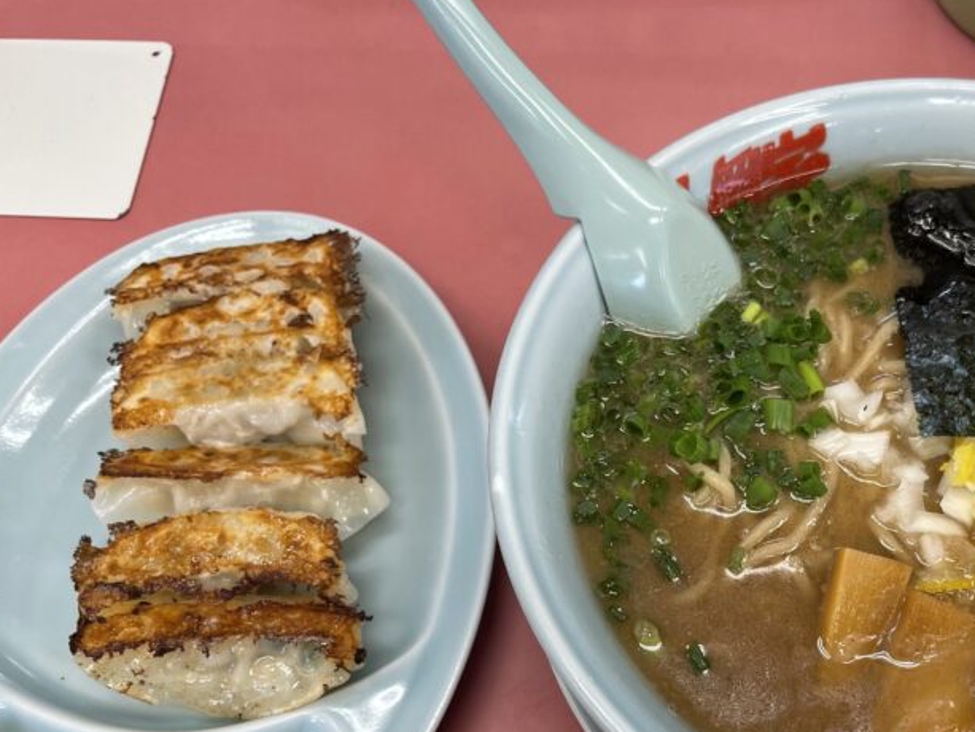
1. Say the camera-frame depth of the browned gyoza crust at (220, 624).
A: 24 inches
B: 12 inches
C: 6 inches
B
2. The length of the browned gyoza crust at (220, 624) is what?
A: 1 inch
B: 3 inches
B
